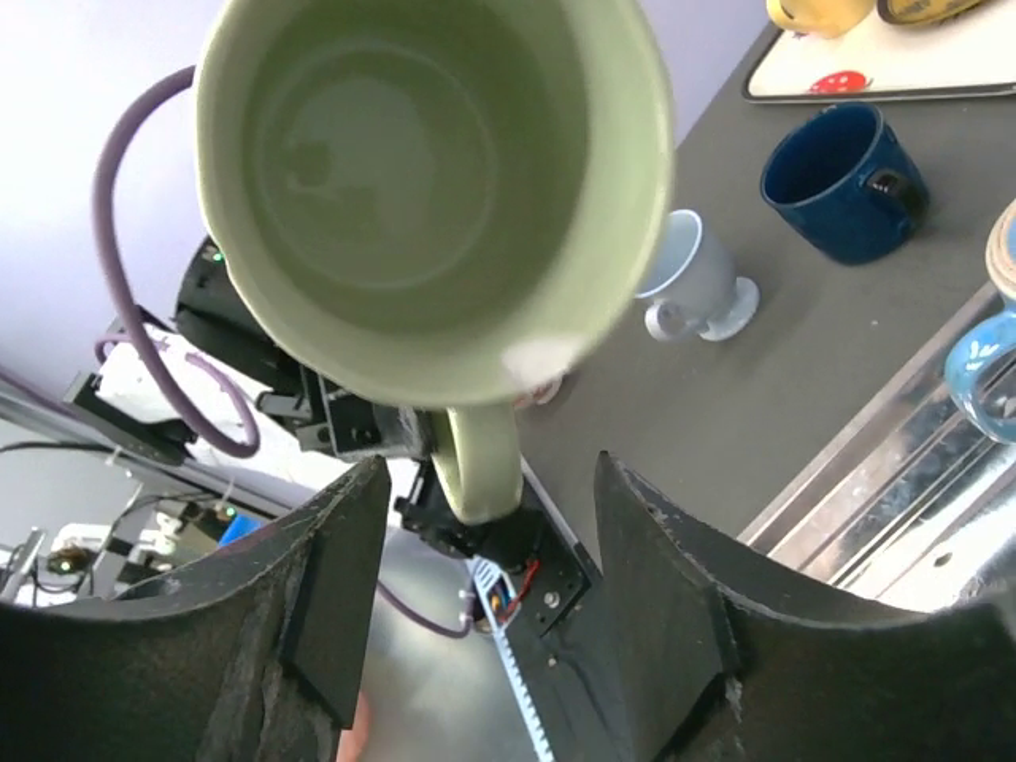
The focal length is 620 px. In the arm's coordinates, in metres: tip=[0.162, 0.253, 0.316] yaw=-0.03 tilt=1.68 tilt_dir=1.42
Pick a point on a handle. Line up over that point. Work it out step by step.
Handle: at (477, 461)
Where the gripper would land: below the image
Error right in the image: about 0.005 m
Error up in the image: about -0.005 m, ignoring height (the point only appears above the landing spot because of the viewpoint)
Image right, in the arm's axes = (cos(yaw), sin(yaw)) = (cos(-0.03), sin(-0.03)) = (1.000, -0.030)
Image up, in the arm's axes = (-sin(yaw), cos(yaw)) = (0.030, 1.000)
Move = error right * image right + error up * image up = 0.005 * (1.000, -0.030) + (-0.005) * (0.030, 1.000) = (0.005, -0.005) m
New position = tip + move = (0.162, 0.253) + (0.005, -0.005) = (0.167, 0.248) m
Distance to move = sqrt(0.005^2 + (-0.005)^2) = 0.007 m
Lined up before moving (within 0.02 m)? 0.007 < 0.02, so yes
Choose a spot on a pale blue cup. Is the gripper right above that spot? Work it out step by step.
Pale blue cup: at (694, 283)
Where the gripper would land: below the image
Error right in the image: about -0.006 m
Error up in the image: about 0.330 m
Image right, in the arm's axes = (cos(yaw), sin(yaw)) = (cos(-0.03), sin(-0.03)) = (1.000, -0.030)
Image up, in the arm's axes = (-sin(yaw), cos(yaw)) = (0.030, 1.000)
Move = error right * image right + error up * image up = -0.006 * (1.000, -0.030) + 0.330 * (0.030, 1.000) = (0.004, 0.330) m
New position = tip + move = (0.162, 0.253) + (0.004, 0.330) = (0.166, 0.583) m
Distance to move = sqrt(0.004^2 + 0.330^2) = 0.330 m
Lined up (within 0.02 m)? 0.330 >= 0.02, so no
